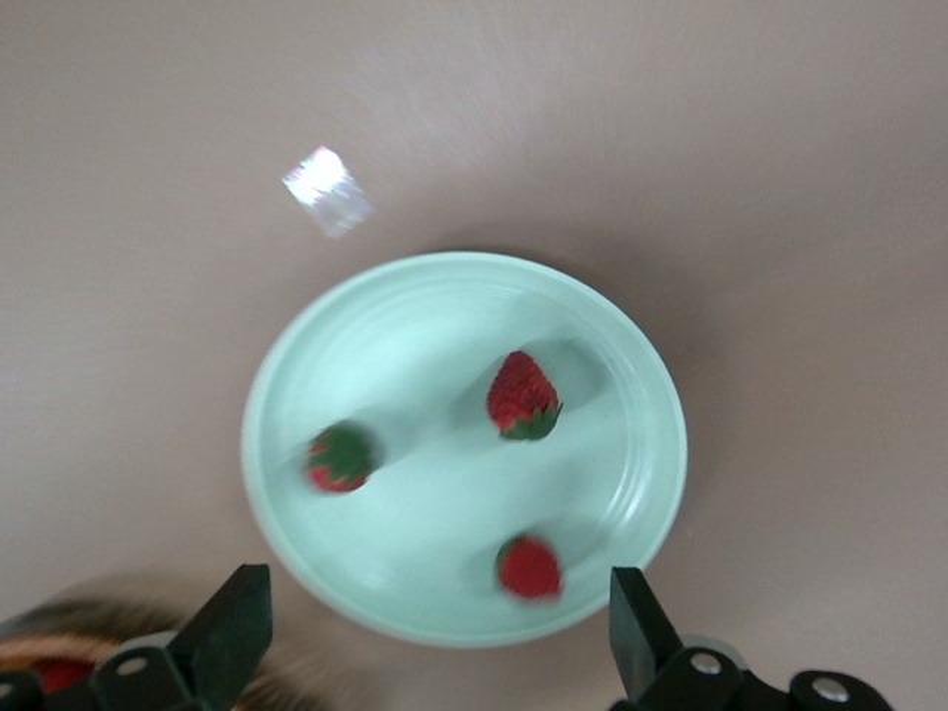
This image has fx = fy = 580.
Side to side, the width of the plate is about 20 cm.
